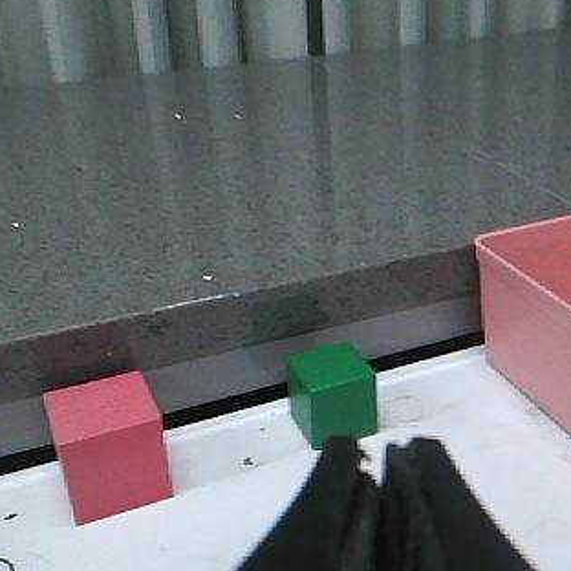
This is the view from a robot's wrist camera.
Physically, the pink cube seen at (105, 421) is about 8 centimeters in length.
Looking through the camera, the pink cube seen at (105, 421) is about 53 centimeters away.
